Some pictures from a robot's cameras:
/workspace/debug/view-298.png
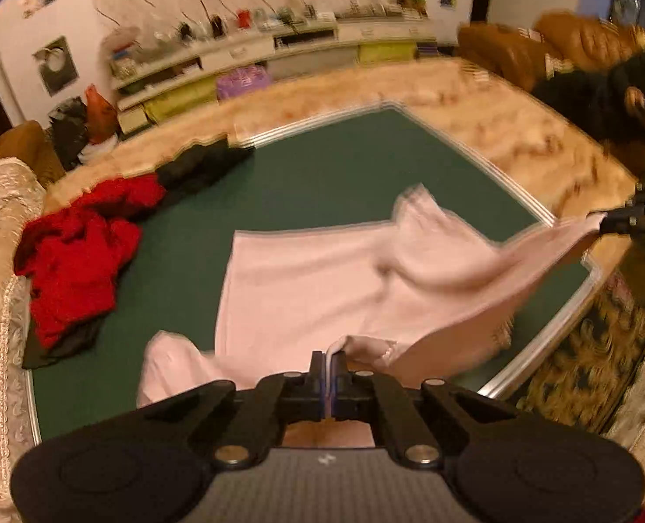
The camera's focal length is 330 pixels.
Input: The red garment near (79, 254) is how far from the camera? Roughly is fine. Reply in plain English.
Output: 40 centimetres or so.
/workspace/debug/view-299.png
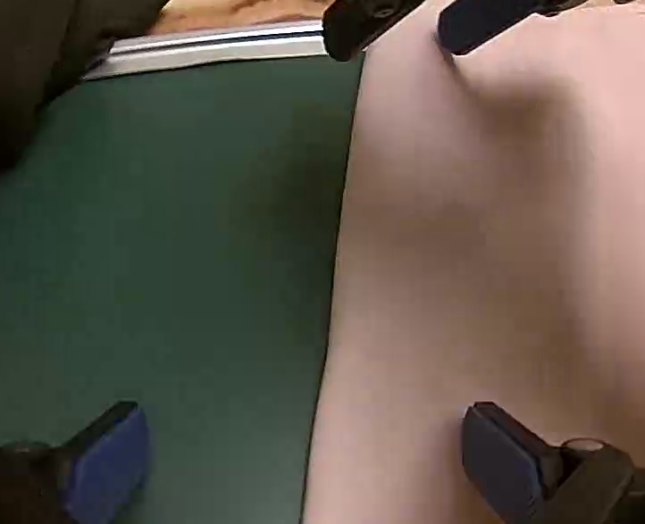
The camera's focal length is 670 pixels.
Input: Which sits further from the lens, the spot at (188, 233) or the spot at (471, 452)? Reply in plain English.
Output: The spot at (188, 233) is further away.
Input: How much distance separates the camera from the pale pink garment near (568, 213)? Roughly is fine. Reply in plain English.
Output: The pale pink garment near (568, 213) sits about 21 centimetres away.
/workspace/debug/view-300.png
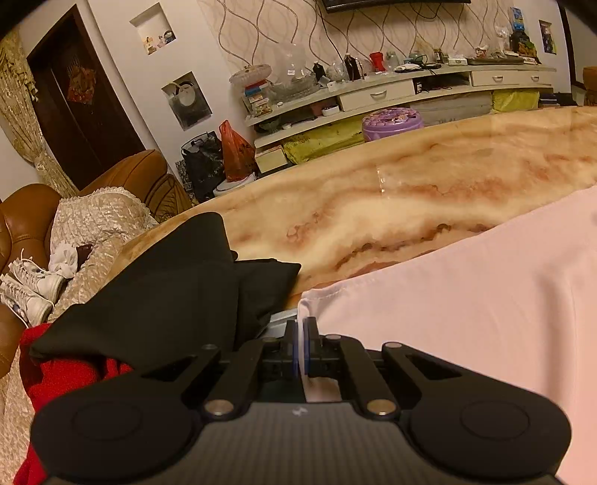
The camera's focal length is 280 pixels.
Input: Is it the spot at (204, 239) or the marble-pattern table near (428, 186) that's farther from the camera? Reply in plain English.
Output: The marble-pattern table near (428, 186) is more distant.
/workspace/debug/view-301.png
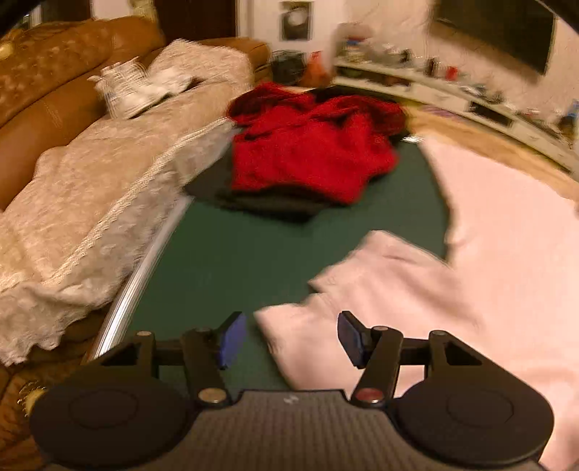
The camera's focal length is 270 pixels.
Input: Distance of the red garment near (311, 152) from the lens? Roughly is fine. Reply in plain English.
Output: That's 30 centimetres.
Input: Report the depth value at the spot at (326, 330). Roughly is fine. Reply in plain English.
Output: Roughly 20 centimetres.
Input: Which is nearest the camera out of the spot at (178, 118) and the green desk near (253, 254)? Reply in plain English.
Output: The green desk near (253, 254).
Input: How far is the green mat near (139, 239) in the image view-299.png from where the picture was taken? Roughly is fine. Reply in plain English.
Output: The camera is 20 centimetres from the green mat near (139, 239) in the image view-299.png.
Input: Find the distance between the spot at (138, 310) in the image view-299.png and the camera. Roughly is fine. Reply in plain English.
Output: It's 18 centimetres away.
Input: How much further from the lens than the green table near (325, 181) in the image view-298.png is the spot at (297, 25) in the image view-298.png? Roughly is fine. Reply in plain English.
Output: Around 123 centimetres deeper.
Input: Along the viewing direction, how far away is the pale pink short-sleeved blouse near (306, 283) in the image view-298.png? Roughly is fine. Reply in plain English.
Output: The pale pink short-sleeved blouse near (306, 283) in the image view-298.png sits about 41 centimetres away.
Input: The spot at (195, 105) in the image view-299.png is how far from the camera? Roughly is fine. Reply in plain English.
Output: 23 centimetres from the camera.
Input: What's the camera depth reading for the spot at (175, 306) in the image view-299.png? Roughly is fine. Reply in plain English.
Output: The spot at (175, 306) in the image view-299.png sits about 18 centimetres away.
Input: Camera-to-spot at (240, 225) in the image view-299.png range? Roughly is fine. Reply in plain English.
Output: Looks like 20 centimetres.
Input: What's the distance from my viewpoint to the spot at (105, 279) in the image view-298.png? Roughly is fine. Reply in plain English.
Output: 39 centimetres from the camera.
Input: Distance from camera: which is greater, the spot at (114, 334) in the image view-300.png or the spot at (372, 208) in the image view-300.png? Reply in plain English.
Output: That would be the spot at (372, 208) in the image view-300.png.
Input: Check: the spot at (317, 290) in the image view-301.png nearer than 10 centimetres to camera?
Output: no
